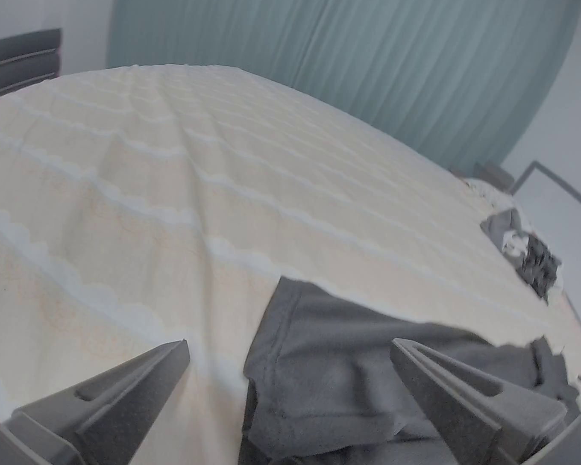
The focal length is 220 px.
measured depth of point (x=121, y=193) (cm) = 15
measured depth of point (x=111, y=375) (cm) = 5
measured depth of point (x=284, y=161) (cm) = 31
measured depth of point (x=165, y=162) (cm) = 20
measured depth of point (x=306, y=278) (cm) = 17
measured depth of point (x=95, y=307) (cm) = 9
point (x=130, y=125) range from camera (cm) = 23
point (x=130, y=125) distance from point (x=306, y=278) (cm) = 28
